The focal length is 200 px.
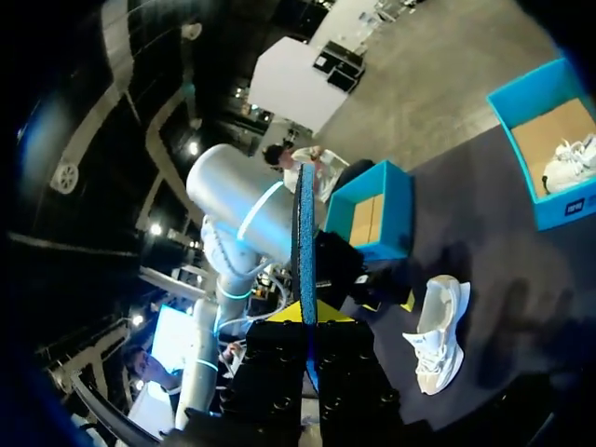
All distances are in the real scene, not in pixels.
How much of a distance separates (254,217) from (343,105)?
5.722 meters

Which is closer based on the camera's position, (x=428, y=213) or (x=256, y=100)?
(x=428, y=213)

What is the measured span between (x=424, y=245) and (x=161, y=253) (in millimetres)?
7919

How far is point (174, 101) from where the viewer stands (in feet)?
12.349

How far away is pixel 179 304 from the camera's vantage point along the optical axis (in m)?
5.306

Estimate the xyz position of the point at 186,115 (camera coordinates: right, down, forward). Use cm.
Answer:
(-416.0, -378.3, 477.1)

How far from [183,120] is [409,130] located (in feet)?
21.530

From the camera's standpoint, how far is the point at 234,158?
0.756ft

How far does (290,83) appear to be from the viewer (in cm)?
455.2

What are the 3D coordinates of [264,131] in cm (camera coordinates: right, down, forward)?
(-176.4, -364.3, 656.5)

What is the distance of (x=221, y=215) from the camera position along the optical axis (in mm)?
236

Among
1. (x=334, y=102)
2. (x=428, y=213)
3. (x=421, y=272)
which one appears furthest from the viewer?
(x=334, y=102)

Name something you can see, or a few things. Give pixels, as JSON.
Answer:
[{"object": "insole", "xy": [304, 232]}]

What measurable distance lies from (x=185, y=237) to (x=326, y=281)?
7.722m

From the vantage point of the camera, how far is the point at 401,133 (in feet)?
6.568

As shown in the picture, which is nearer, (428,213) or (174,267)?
(428,213)

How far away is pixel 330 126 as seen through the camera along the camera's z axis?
16.869 feet

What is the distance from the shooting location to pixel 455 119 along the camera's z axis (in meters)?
1.230
